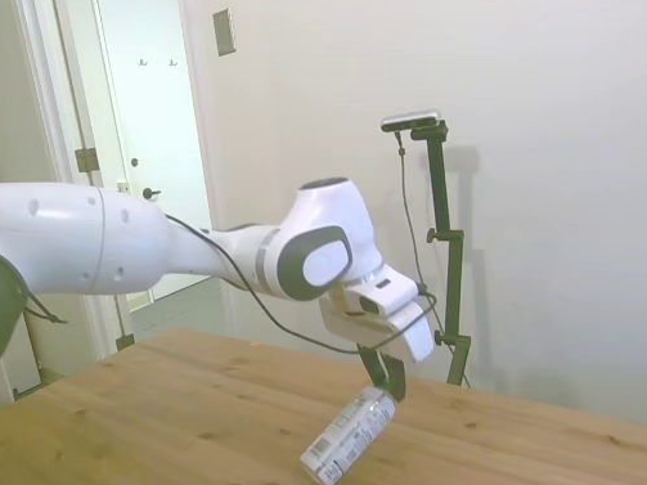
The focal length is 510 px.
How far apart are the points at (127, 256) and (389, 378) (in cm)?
44.6
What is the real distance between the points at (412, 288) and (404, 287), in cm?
1.0
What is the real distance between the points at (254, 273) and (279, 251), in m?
0.060
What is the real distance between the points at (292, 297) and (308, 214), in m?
0.109
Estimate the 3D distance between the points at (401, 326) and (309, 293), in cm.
13.1
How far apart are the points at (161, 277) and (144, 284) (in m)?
0.020
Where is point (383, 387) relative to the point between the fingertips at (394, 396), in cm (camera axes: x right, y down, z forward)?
-1.5, -1.3, 0.4
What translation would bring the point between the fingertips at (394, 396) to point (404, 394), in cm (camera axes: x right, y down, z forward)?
1.0, -0.9, -1.9
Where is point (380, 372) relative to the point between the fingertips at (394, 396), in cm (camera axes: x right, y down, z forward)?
-2.3, -3.8, -0.3
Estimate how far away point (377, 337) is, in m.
0.706
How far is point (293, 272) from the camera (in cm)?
60.5
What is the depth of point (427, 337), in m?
0.657
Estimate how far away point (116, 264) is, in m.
0.483
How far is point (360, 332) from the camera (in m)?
0.738
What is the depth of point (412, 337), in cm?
64.6
